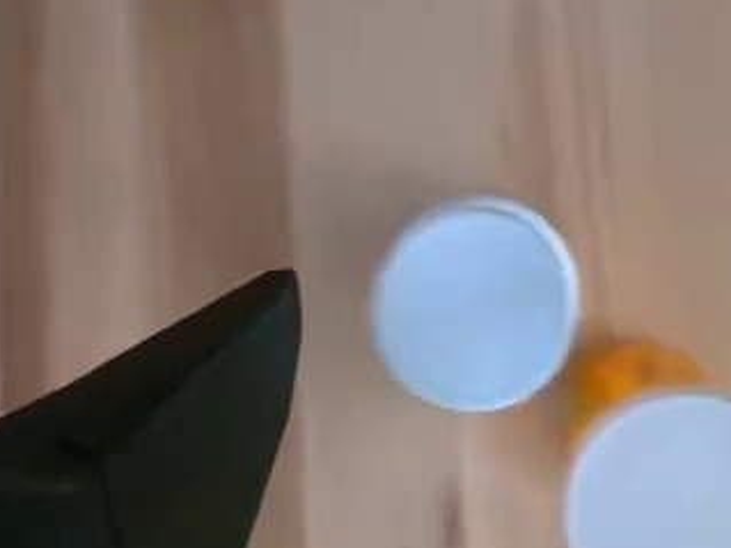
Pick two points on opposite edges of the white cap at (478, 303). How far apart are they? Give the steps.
Actual size ≈ 3.5 cm
Edges: (374, 303), (576, 303)
Apparent size = 576 - 374 = 202 px
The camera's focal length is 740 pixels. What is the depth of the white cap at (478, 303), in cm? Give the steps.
Depth = focal length * actual size / apparent size = 740 * 3.5 / 202 = 12.8 cm
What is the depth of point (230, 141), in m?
0.206
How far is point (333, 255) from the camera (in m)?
0.203
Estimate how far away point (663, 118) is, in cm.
19.7
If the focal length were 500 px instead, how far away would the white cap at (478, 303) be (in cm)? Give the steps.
Depth = focal length * actual size / apparent size = 500 * 3.5 / 202 = 8.7 cm
